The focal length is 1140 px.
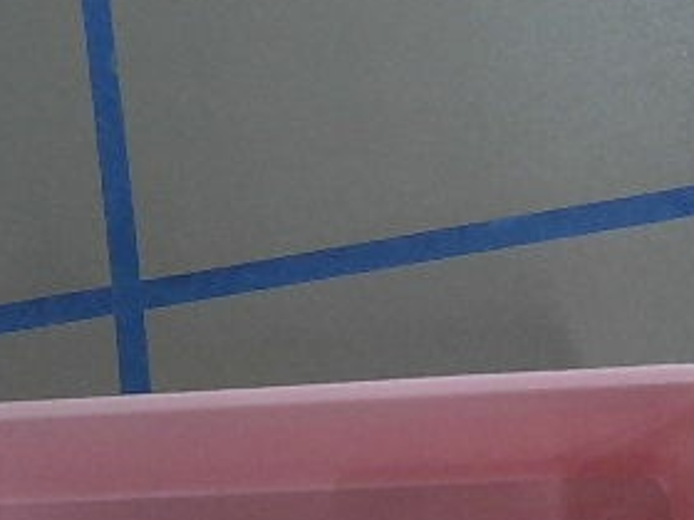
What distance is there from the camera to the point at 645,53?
1.256ft

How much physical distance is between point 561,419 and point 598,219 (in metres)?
0.111

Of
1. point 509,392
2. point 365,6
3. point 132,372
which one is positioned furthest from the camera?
point 365,6

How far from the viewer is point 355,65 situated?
39.9 centimetres

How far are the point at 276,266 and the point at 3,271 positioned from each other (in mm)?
95

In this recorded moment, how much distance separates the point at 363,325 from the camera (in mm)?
371

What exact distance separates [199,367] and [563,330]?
0.390 ft

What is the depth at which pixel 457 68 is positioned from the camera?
39.3 cm

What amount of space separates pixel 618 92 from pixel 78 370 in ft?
0.659

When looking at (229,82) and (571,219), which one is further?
(229,82)

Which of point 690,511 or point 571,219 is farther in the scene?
point 571,219

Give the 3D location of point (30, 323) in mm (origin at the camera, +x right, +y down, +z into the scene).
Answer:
(-106, 22, 391)

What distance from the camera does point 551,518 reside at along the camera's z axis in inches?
13.42

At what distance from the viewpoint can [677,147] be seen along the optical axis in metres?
0.372

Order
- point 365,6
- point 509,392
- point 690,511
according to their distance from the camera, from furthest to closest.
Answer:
point 365,6
point 690,511
point 509,392

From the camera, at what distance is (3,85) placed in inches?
16.48

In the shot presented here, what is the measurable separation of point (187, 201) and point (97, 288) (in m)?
0.042

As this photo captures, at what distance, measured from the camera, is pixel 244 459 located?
315mm

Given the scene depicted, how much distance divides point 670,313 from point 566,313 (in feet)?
0.107

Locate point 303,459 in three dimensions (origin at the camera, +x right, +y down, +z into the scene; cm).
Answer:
(-1.2, 5.6, 31.6)

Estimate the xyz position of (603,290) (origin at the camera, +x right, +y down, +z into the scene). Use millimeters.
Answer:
(82, 10, 362)

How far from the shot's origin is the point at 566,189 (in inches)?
14.71
